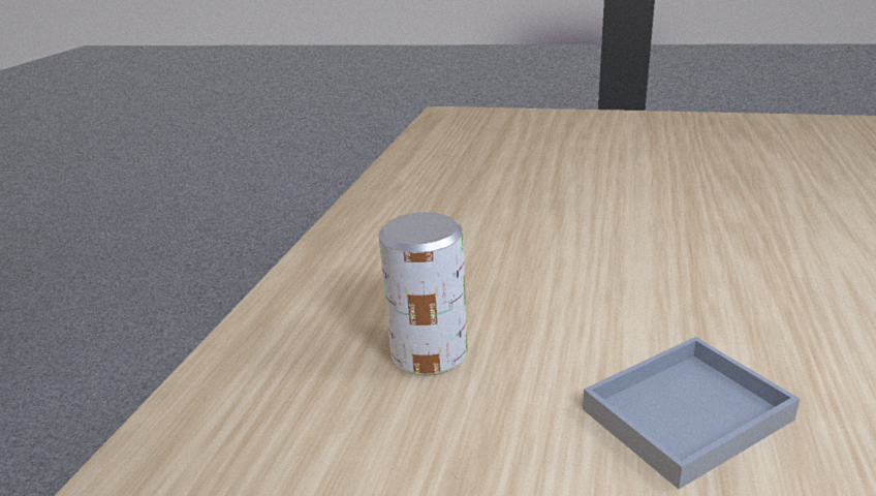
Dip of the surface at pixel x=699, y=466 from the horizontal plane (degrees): 90
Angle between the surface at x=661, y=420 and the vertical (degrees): 90
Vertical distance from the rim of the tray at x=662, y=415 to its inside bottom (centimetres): 1.6
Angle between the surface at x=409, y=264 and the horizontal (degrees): 90
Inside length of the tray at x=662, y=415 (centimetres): 11.1
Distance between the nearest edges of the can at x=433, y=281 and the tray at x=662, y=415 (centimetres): 10.8
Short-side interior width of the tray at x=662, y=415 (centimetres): 8.5
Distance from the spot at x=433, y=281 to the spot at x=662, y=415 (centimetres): 19.6
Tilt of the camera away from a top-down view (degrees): 63
